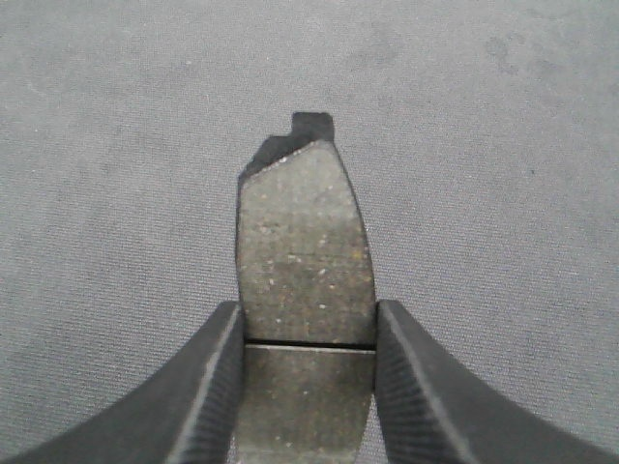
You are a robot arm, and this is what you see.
range to the surface at column 316, row 100: 40.5 cm
estimated 3D distance, the surface at column 495, row 106 to the surface at column 452, row 124: 4.0 cm
sensor-to-surface at column 573, row 347 distance: 29.7 cm
measured depth of the surface at column 41, row 169: 38.7 cm
the surface at column 452, row 124 camera range: 38.4 cm
